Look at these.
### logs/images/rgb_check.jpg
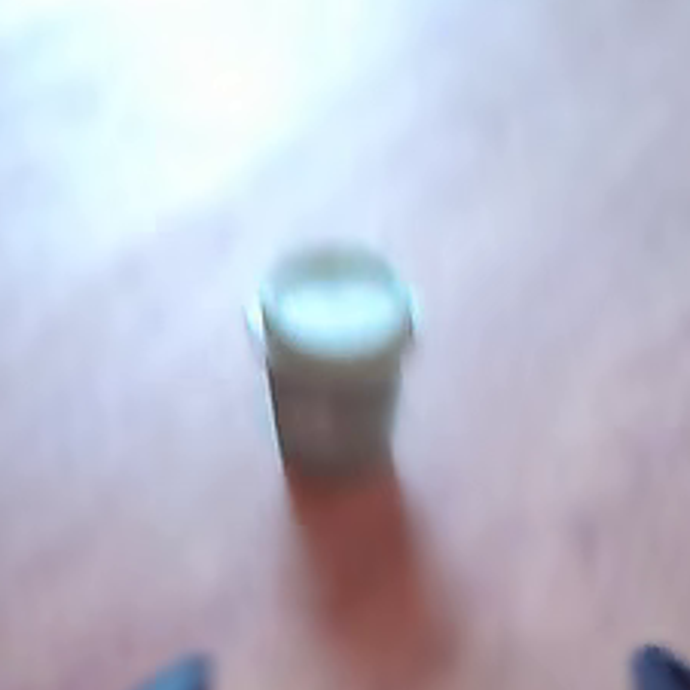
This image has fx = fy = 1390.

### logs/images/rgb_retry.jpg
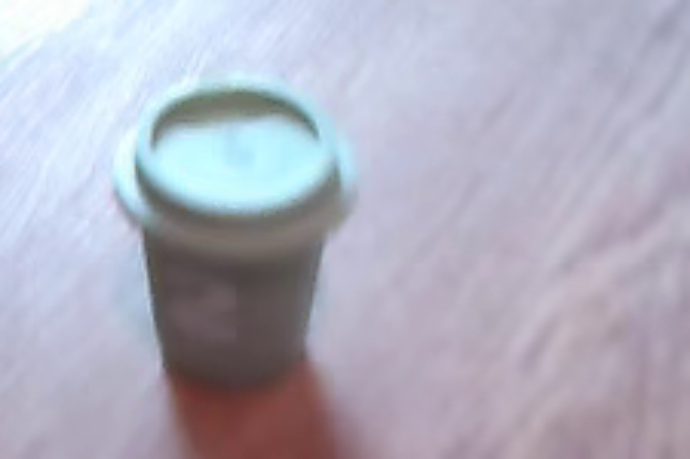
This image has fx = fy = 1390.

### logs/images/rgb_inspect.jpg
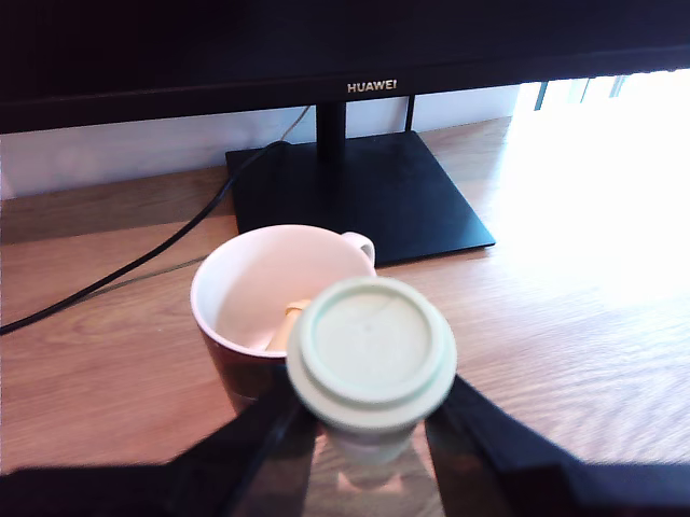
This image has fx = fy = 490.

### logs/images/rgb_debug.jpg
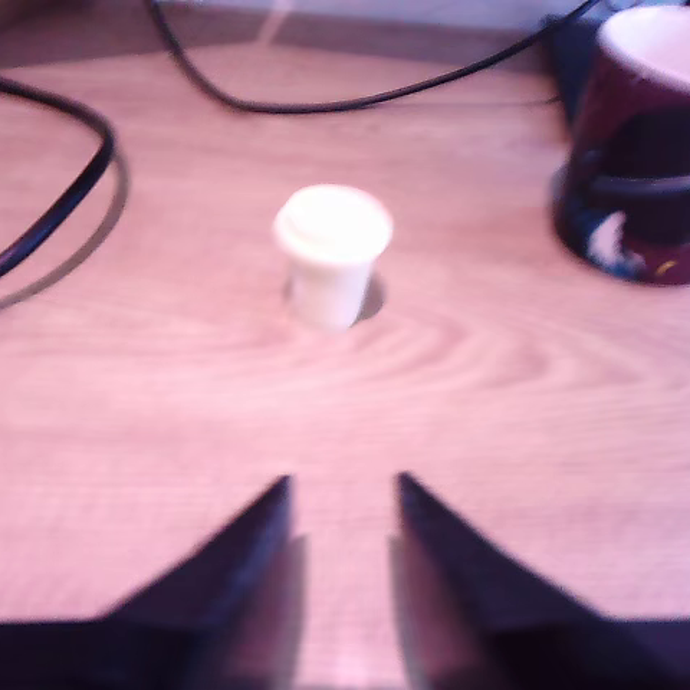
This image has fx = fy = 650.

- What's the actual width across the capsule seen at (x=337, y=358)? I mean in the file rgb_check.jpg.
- A grasp on the capsule seen at (x=337, y=358) requires a jaw opening of about 2.9 cm.
